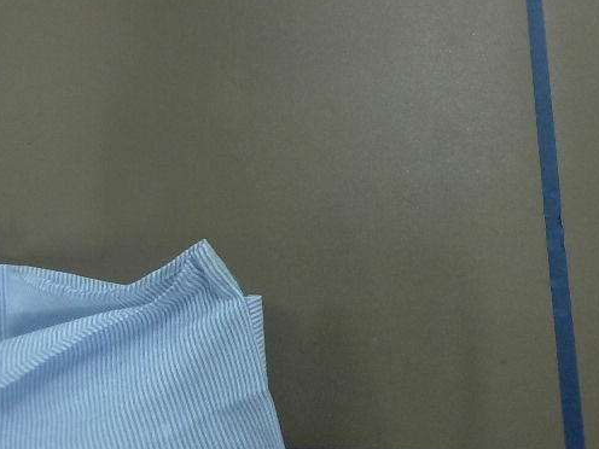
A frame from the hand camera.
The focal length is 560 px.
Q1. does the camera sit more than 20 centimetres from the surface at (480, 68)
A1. Yes

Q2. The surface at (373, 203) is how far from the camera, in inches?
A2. 13.1 inches

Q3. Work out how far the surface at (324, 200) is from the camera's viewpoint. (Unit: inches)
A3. 13.2 inches

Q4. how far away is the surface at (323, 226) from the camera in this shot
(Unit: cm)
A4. 33.1 centimetres

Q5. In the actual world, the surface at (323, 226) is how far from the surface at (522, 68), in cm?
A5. 15.8 centimetres

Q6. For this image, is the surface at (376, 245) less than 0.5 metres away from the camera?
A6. Yes

